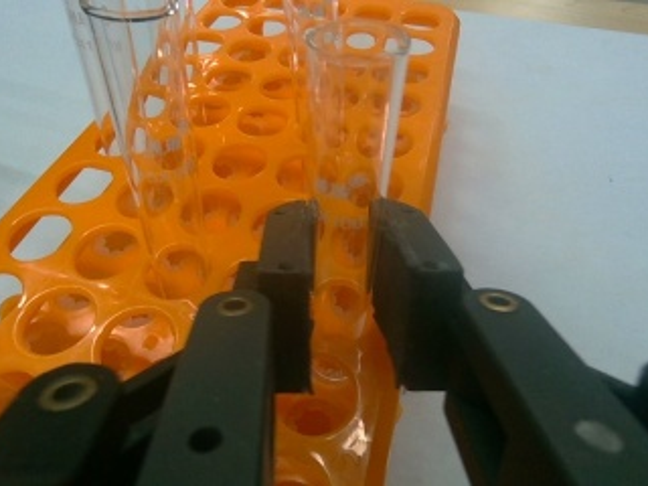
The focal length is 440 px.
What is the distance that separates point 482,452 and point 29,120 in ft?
0.90

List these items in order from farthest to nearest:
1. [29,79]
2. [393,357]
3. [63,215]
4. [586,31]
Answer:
[586,31], [29,79], [63,215], [393,357]

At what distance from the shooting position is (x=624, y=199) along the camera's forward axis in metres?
0.20

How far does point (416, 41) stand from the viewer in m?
0.20

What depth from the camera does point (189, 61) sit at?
7.24 inches

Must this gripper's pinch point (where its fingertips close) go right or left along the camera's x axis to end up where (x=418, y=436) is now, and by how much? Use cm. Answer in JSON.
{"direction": "right", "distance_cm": 2.5}

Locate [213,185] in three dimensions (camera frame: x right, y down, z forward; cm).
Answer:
(-3.5, -1.8, 14.0)

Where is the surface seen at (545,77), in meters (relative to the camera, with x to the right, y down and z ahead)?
(0.133, -0.099, 0.268)

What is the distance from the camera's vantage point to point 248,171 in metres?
0.15

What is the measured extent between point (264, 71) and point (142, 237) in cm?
9.1

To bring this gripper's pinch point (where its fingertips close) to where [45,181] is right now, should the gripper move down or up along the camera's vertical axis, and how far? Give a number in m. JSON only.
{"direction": "up", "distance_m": 0.027}

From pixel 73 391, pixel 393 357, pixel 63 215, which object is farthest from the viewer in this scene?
pixel 63 215

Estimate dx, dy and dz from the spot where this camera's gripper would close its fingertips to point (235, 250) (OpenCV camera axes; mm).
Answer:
(-30, -4, 12)

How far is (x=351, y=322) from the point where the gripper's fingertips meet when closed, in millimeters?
21

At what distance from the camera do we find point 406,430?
141 millimetres

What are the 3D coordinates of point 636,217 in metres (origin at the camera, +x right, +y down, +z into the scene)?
(0.138, -0.011, 0.198)

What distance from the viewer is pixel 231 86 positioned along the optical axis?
0.575 feet

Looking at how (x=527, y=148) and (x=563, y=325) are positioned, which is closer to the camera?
(x=563, y=325)

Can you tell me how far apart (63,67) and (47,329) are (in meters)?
0.23

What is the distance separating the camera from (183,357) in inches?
2.43

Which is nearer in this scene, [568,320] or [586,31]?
[568,320]

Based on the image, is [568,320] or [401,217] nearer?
[401,217]

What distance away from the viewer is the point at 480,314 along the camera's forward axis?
0.235 ft

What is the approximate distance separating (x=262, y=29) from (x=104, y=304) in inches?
6.01

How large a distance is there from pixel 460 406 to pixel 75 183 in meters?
0.14

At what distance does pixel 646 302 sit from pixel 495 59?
0.581 feet

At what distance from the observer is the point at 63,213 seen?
131 mm
